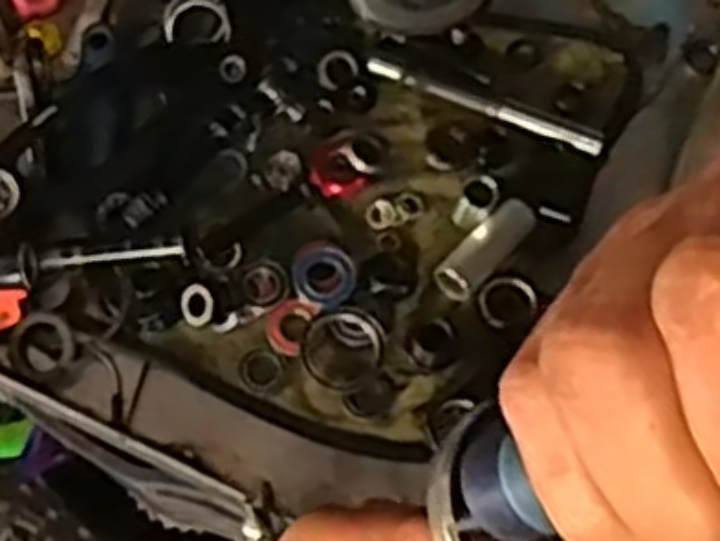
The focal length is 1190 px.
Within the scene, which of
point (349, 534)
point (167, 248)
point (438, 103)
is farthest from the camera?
point (438, 103)

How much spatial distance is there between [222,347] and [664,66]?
273mm

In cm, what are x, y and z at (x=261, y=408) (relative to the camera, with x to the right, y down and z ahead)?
(-4.7, 6.4, 56.4)

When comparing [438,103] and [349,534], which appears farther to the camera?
[438,103]

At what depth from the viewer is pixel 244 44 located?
0.611 meters

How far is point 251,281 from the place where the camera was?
1.894ft

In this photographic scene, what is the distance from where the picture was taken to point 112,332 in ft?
1.870

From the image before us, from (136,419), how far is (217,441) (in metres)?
0.040

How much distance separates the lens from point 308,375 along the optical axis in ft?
1.861

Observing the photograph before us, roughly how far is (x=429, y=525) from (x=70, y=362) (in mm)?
350

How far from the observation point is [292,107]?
0.604 m

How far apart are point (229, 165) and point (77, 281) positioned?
0.096 meters

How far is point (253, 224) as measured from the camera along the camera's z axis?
1.925 feet

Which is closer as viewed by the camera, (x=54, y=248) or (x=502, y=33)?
(x=54, y=248)

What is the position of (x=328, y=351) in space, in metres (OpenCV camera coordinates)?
(-0.016, 0.038, 0.571)

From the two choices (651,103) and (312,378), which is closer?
(312,378)

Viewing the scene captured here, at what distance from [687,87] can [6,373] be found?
0.371 meters

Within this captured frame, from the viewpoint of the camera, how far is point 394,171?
60.7 cm

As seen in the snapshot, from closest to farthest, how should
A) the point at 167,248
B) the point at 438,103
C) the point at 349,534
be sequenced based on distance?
the point at 349,534
the point at 167,248
the point at 438,103

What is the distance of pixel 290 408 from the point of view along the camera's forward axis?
0.565 meters

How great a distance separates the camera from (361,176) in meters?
0.603

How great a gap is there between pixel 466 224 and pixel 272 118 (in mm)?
112

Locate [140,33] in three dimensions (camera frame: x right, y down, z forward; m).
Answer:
(-0.116, -0.125, 0.614)
